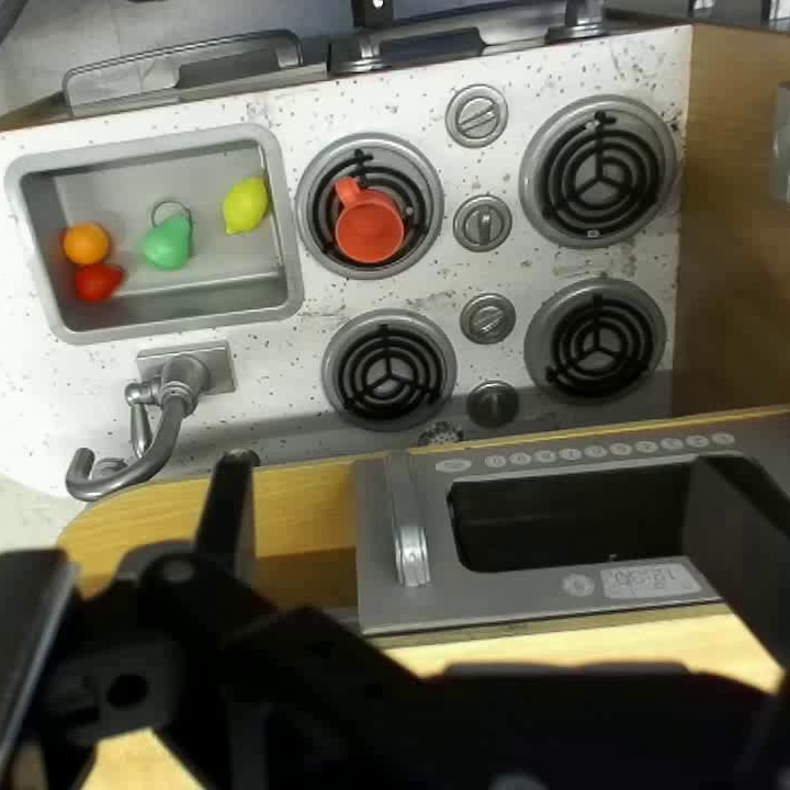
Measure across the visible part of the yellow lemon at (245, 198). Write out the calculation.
Real size ≈ 4.9 cm
Opposite edges: (245, 179), (245, 233)
Size in pixels = 233 - 179 = 54 px
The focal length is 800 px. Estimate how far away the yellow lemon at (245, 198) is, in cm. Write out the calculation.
Distance from the camera = focal length * real size / size in pixels = 800 * 4.9 / 54 = 72.6 cm
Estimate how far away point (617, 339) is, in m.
0.768
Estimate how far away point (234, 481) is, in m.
0.142
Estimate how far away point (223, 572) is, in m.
0.114
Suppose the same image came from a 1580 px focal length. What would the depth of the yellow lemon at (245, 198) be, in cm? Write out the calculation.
Distance from the camera = focal length * real size / size in pixels = 1580 * 4.9 / 54 = 143.4 cm
